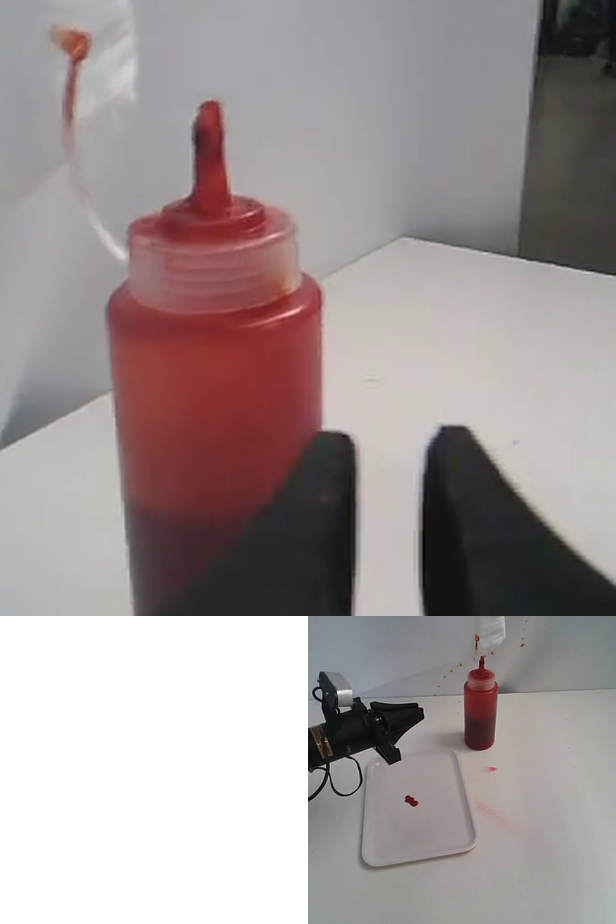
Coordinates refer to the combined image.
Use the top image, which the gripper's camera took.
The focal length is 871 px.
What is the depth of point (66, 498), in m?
0.434
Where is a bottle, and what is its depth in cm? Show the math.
Position in the image: (212, 422)
Opposite edges: (112, 365), (323, 348)
Span in pixels = √((323 - 112)² + (365 - 348)²) = 212 px
Real span ≈ 6.8 cm
Distance = focal length × real span / span in pixels = 871 × 6.8 / 212 = 27.9 cm
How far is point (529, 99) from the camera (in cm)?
78.9
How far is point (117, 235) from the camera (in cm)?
51.5
